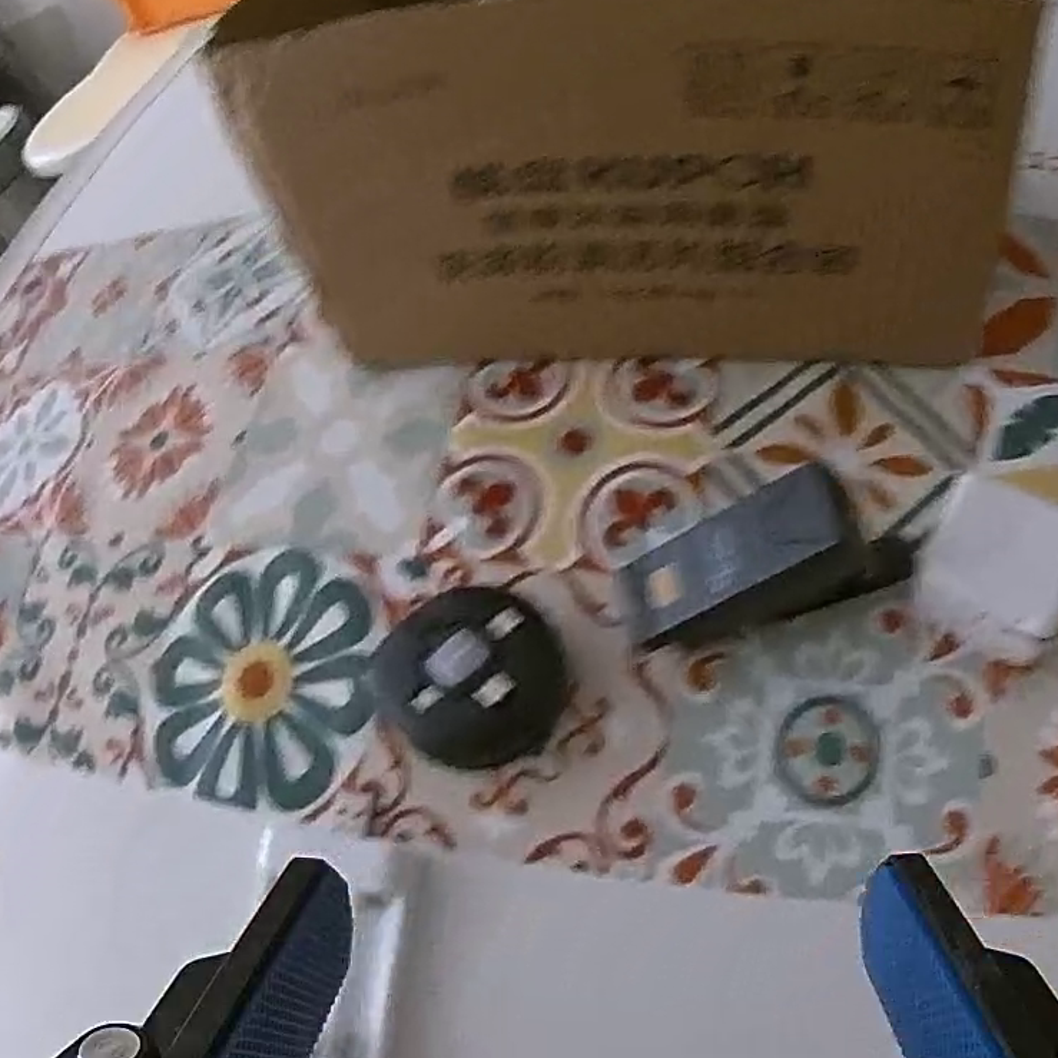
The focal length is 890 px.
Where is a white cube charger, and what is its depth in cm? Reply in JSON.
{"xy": [1002, 554], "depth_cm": 22.8}
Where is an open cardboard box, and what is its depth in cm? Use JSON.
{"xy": [637, 132], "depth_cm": 21.0}
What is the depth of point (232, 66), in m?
0.190
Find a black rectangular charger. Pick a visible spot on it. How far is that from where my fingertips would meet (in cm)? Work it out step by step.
Where the fingertips would meet: at (613, 887), depth ≈ 12.9 cm
Black rectangular charger: at (759, 554), depth ≈ 22.3 cm
Ahead = object depth − fingertip depth = 22.3 − 12.9 = 9.4 cm
Right of the fingertips ≈ 3.8 cm
Down from the fingertips ≈ -5.9 cm
Distance = √(ahead² + right² + down²) = √(9.4² + 3.8² + (-5.9)²) = 11.7 cm
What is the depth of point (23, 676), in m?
0.293
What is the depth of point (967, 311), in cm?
25.8
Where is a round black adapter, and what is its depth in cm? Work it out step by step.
Position in the image: (473, 693)
Edge pixels: (409, 613), (543, 746)
Size in the image = √((543 − 409)² + (746 − 613)²) = 189 px
Physical size ≈ 5.5 cm
Depth = focal length × physical size / size in the image = 890 × 5.5 / 189 = 25.9 cm
